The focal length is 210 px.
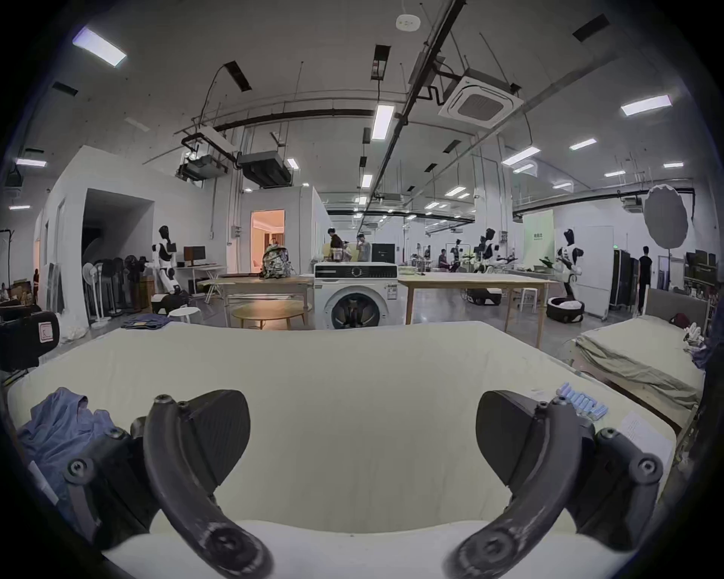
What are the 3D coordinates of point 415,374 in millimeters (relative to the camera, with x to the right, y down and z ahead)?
(156, 250, 585)

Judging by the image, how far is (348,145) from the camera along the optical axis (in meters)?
6.671

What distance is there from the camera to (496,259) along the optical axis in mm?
3758

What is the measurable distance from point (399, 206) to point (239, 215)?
234.28 inches

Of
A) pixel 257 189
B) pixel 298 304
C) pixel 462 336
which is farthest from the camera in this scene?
pixel 257 189

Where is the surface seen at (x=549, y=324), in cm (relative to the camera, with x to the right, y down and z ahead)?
(298.0, 55.2, 252.2)

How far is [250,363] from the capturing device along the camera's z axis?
61.8 centimetres

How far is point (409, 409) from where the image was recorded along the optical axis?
436 mm

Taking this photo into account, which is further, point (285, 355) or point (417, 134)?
point (417, 134)

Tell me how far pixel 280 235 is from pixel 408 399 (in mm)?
6828

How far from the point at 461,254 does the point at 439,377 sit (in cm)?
677.8

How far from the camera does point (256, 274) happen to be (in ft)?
5.954

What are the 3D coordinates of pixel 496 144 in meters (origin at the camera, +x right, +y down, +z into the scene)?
(4.491, -4.850, 5.152)

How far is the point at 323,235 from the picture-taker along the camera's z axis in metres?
8.139

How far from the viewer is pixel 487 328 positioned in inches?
37.04

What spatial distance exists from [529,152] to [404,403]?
18.181ft

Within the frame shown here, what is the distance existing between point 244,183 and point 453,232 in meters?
7.760

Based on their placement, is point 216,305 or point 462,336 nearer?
point 462,336

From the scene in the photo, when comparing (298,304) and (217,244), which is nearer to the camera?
(298,304)

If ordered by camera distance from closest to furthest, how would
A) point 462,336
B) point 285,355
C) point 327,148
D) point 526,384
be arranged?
1. point 526,384
2. point 285,355
3. point 462,336
4. point 327,148

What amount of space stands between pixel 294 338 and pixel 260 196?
6569mm

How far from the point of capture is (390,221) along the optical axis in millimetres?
8101

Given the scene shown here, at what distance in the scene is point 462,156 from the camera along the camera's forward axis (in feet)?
17.904
